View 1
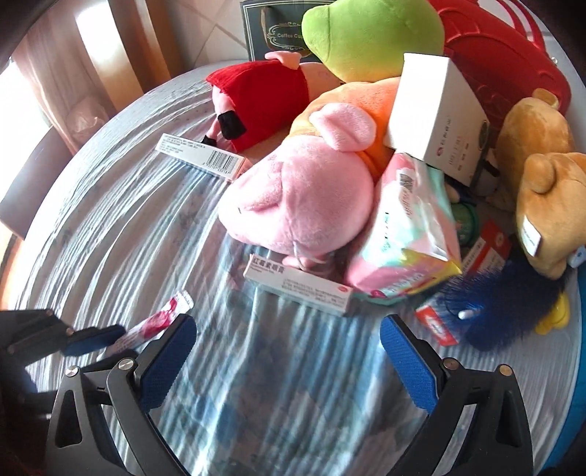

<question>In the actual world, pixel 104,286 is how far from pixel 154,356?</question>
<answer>Around 17.7 centimetres.</answer>
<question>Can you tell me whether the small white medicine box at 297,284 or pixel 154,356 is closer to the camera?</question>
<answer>Pixel 154,356.</answer>
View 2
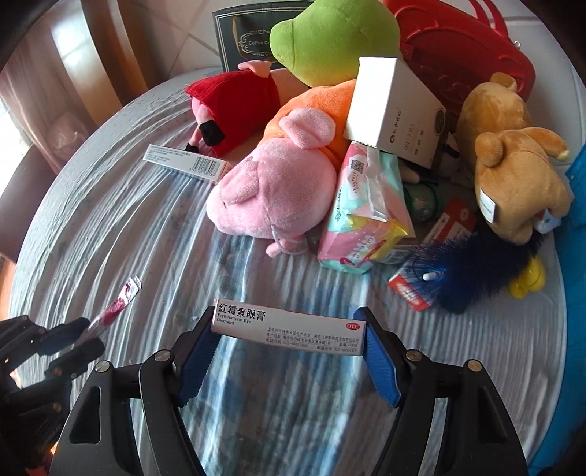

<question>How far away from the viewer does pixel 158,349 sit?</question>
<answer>Around 16.6 centimetres.</answer>
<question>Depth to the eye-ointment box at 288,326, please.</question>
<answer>Around 9.6 centimetres.</answer>
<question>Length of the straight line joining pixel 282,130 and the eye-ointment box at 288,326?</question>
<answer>Around 14.3 centimetres.</answer>
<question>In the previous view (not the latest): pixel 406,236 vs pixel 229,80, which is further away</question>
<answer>Pixel 229,80.</answer>
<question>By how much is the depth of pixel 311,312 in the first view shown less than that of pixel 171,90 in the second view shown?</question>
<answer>23.9 centimetres.</answer>
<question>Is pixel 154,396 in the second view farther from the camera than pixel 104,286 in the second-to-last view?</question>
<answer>No.</answer>
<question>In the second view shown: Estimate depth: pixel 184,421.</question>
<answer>Around 13.8 centimetres.</answer>
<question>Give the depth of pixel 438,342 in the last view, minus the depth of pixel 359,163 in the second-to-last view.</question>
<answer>3.6 centimetres.</answer>
